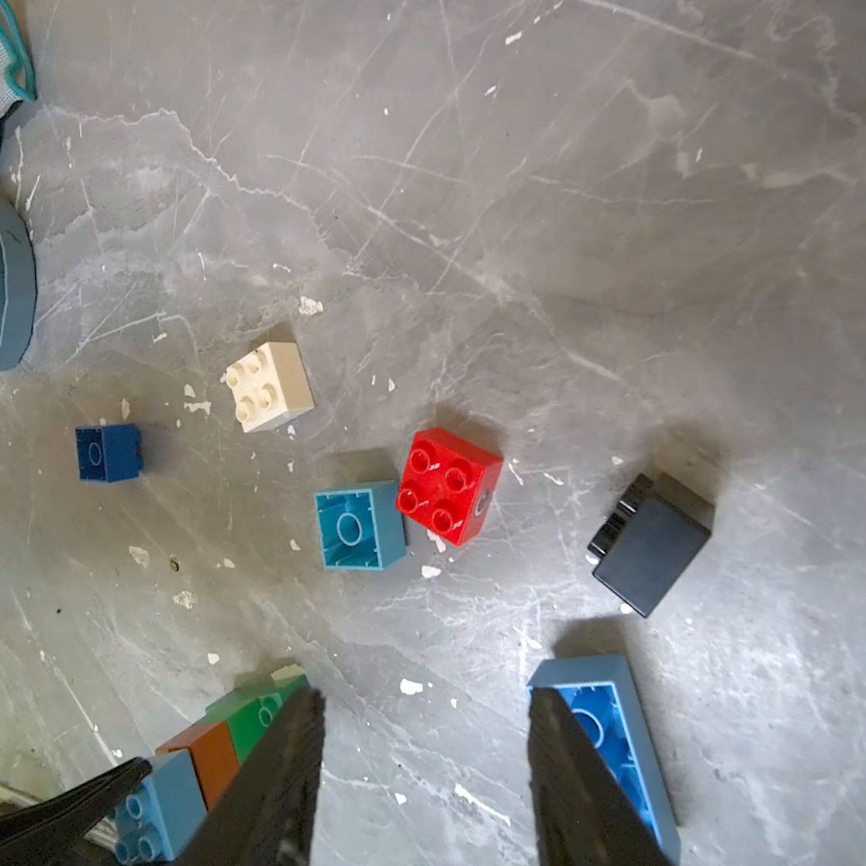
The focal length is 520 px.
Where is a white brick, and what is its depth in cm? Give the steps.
Location: (270, 385)
Opposite edges: (233, 396), (305, 373)
Apparent size = sqrt((305 - 233)**2 + (396 - 373)**2) = 76 px
True size ~ 3.6 cm
Depth = focal length * true size / apparent size = 520 * 3.6 / 76 = 24.6 cm
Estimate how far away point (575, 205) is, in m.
0.190
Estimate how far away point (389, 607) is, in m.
0.243
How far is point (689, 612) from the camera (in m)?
0.179
